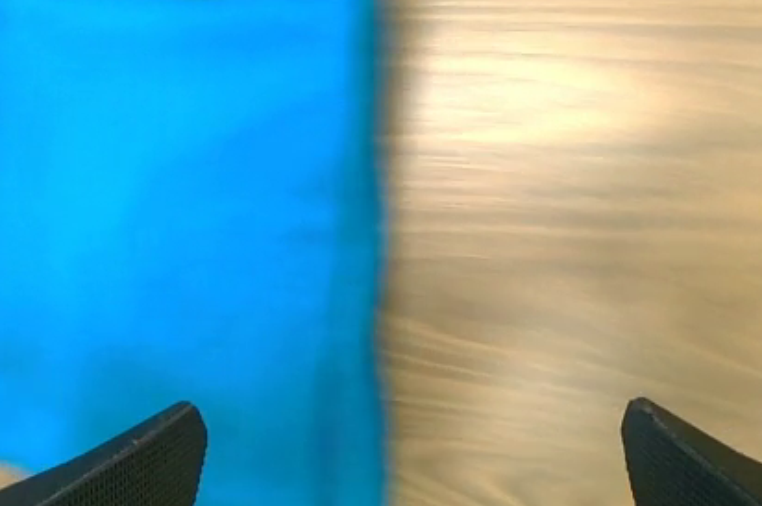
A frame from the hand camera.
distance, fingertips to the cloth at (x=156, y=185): 178 millimetres
